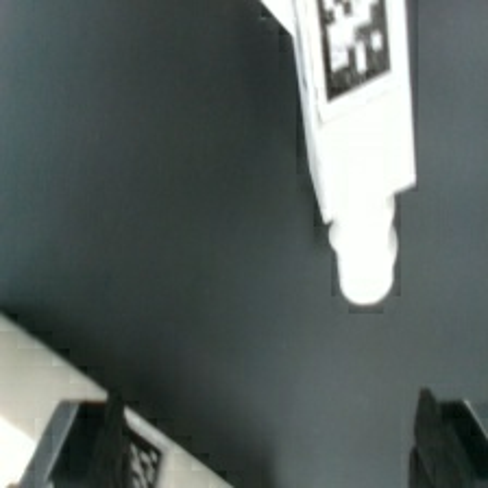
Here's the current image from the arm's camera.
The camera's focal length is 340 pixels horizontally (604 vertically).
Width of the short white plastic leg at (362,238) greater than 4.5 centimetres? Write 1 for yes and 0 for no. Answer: 0
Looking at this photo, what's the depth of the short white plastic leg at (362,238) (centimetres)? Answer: The short white plastic leg at (362,238) sits about 13.1 centimetres away.
